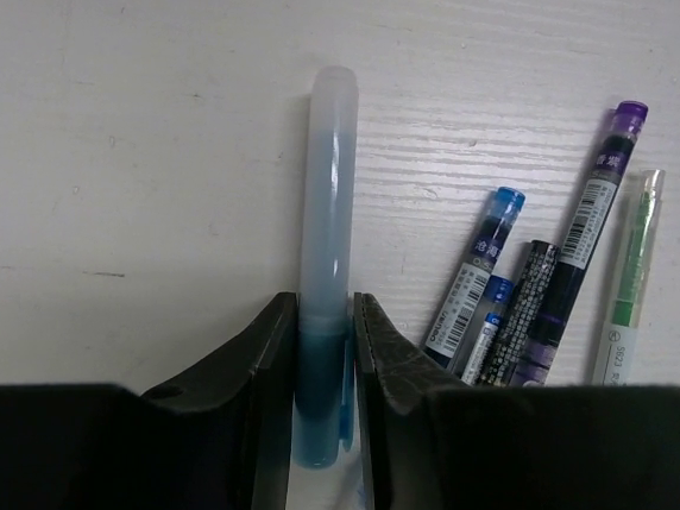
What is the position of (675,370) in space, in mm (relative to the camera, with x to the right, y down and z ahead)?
(115, 40, 157)

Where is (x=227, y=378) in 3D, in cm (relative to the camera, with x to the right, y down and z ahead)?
(-1.9, 2.1, 8.1)

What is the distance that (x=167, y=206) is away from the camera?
0.500 feet

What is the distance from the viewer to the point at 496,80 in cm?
15.5

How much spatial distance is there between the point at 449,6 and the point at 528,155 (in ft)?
0.185

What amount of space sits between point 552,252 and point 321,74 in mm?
94

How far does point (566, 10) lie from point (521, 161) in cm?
5.4

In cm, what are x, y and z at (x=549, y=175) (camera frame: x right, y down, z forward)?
(7.1, -2.7, 15.5)

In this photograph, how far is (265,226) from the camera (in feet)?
0.502

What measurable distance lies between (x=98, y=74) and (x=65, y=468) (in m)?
0.154

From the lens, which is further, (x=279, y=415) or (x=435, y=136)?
(x=435, y=136)

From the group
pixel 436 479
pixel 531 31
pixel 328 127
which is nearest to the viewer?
pixel 436 479

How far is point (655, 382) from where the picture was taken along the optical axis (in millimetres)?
157

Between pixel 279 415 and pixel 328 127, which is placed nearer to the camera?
pixel 279 415

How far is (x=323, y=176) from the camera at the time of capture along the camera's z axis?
0.441ft

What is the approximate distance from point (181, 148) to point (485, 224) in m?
0.102

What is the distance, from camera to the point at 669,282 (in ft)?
0.514

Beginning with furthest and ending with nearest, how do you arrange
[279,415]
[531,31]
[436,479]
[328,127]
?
[531,31] > [328,127] > [279,415] > [436,479]

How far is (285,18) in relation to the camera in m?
0.153

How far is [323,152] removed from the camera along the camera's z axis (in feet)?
0.443

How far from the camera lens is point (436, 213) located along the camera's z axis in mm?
154

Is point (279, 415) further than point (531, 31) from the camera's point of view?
No
